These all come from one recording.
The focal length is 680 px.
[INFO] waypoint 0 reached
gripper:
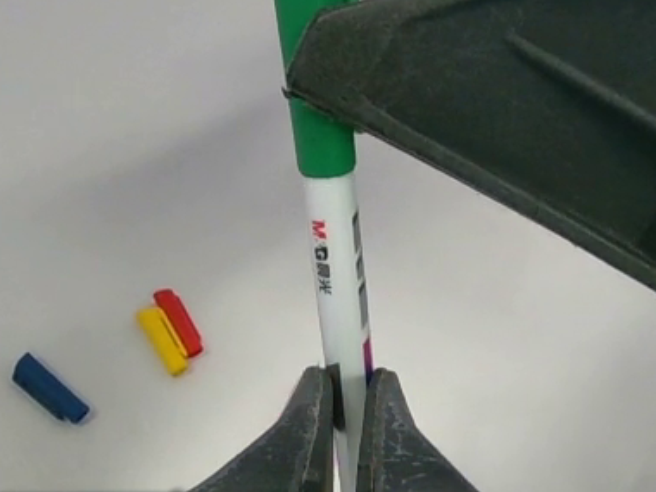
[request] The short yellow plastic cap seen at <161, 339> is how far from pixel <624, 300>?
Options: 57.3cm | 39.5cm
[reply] 39.5cm
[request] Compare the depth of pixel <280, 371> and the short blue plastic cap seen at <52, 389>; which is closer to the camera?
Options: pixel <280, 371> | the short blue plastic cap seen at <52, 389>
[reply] the short blue plastic cap seen at <52, 389>
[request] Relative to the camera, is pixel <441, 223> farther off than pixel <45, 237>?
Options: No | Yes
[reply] Yes
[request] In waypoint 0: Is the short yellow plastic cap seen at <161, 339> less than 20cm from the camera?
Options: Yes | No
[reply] No
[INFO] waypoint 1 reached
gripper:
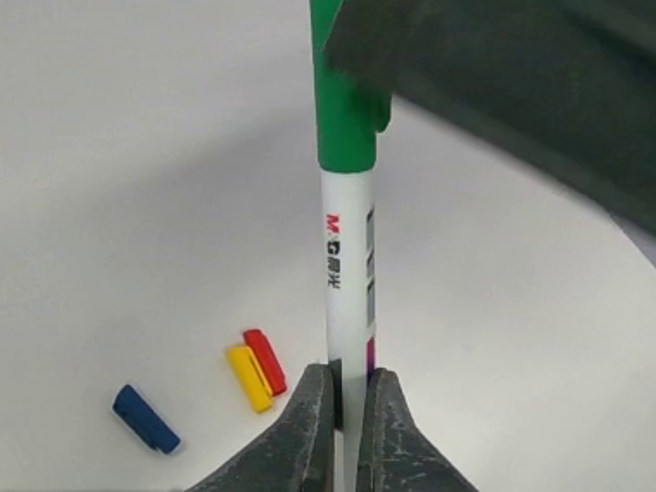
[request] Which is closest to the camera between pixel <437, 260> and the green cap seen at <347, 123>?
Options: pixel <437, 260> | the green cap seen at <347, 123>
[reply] the green cap seen at <347, 123>
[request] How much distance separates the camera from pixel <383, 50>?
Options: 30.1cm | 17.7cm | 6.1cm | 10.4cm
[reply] 10.4cm
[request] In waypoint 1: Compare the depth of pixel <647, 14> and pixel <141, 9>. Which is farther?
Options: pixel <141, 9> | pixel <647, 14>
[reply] pixel <141, 9>
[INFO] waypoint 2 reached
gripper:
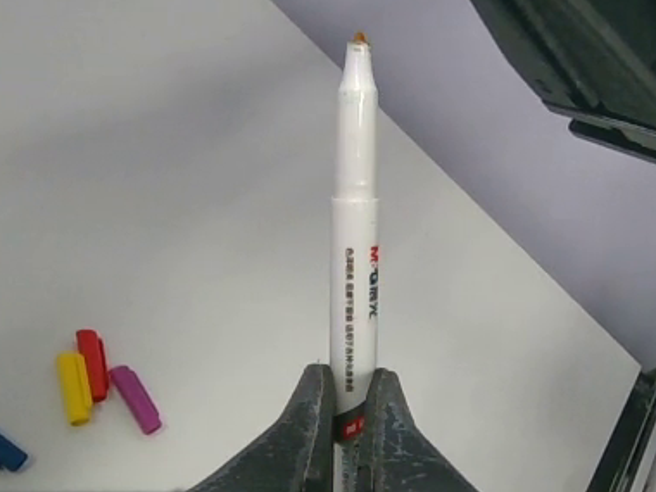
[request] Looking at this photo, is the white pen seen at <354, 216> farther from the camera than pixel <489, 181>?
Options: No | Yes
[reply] No
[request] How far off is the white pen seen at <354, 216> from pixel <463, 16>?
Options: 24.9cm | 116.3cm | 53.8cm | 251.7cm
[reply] 53.8cm
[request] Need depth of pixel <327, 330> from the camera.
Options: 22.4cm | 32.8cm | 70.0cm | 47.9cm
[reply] 47.9cm
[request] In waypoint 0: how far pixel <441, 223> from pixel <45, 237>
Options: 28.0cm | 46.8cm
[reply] 28.0cm
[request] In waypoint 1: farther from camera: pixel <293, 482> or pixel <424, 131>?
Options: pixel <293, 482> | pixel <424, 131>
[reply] pixel <424, 131>
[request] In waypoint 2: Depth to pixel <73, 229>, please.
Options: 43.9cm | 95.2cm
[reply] 43.9cm
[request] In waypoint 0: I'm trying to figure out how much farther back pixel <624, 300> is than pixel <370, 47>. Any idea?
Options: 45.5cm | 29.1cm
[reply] 45.5cm
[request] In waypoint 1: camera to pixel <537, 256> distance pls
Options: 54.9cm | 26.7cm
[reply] 54.9cm
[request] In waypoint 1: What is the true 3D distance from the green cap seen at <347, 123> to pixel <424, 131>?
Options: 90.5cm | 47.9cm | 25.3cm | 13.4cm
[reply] 47.9cm
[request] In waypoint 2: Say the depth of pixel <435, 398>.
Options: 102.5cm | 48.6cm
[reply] 48.6cm
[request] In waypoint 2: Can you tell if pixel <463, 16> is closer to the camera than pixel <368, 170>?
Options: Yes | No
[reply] No
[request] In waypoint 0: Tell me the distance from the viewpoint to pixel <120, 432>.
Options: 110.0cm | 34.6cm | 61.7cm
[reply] 34.6cm
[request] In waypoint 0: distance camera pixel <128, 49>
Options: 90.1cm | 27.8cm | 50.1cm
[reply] 50.1cm
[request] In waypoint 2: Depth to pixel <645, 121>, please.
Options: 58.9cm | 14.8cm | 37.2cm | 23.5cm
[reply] 14.8cm
